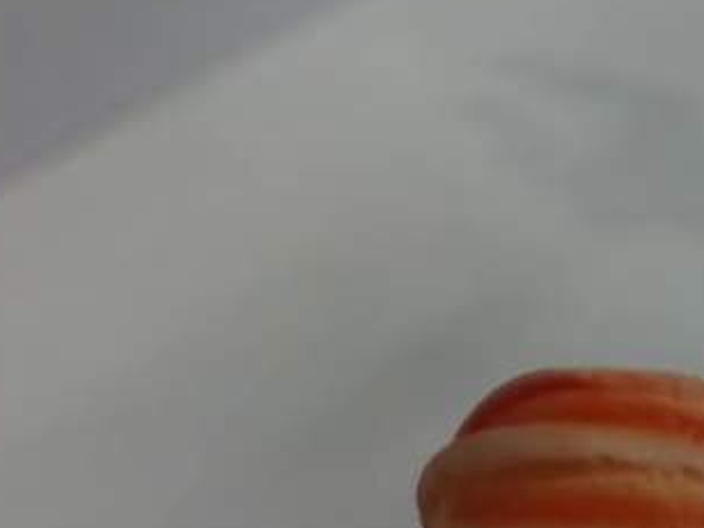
Along the camera's viewing axis, the spot at pixel 345,476 is 45.3 centimeters out.
Relative to the camera, the spot at pixel 280,164 sits at a depth of 55.4 centimeters.
Along the camera's viewing axis, the spot at pixel 468,120 is 57.9 centimeters out.
